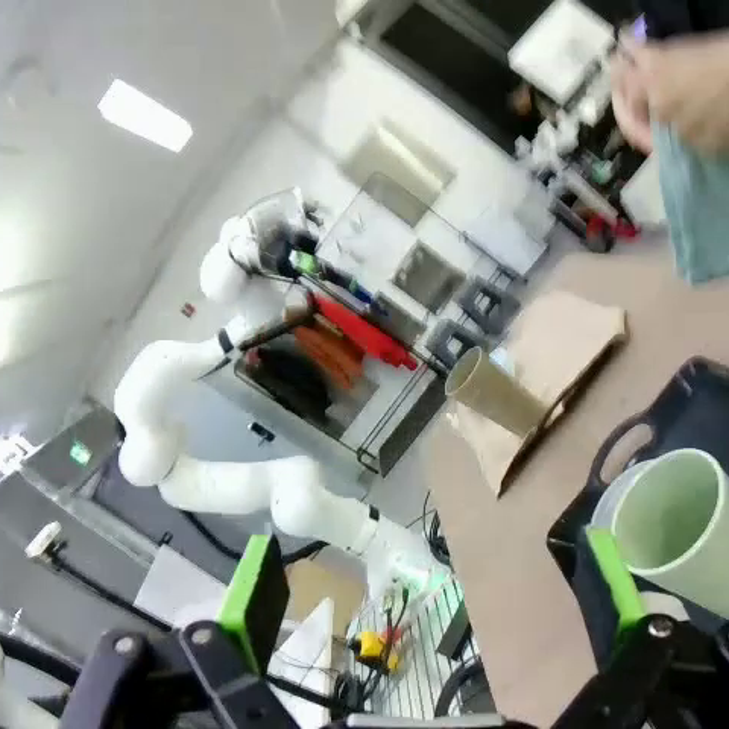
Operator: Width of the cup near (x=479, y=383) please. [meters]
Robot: 0.073
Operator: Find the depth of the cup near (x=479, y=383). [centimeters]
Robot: 79.8
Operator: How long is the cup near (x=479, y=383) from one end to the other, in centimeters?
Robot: 15.6
